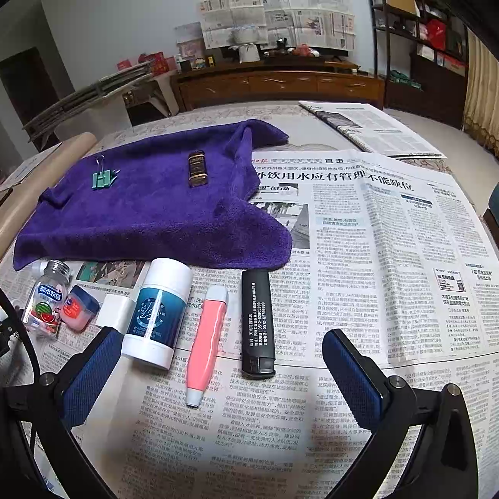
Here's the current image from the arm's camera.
If you're looking at the newspaper at column 393, row 260 in the image and want to look at the pink tube at column 201, row 362 next, which way do you shift your gaze, left or right? Answer: left
Should someone behind the camera, looking the same way, grab the purple towel at column 150, row 215 with their right or left hand if they want to reach across their body? Answer: right
If I drag the newspaper at column 393, row 260 straight away from the pink tube at column 201, row 362, which way does it move in the image, left or right? Answer: right
Moving the purple towel at column 150, row 215 which way, right or left, would make it less off-centre in the picture? Answer: right
With image rows numbered from the top starting at zero, is the row number of the pink tube at column 201, row 362 smaller than that of the newspaper at column 393, row 260? Answer: no
Sorting the pink tube at column 201, row 362 and the newspaper at column 393, row 260 by pixel row counted from the top, smallest first, which ends up first in the list: the newspaper at column 393, row 260 or the pink tube at column 201, row 362? Answer: the newspaper
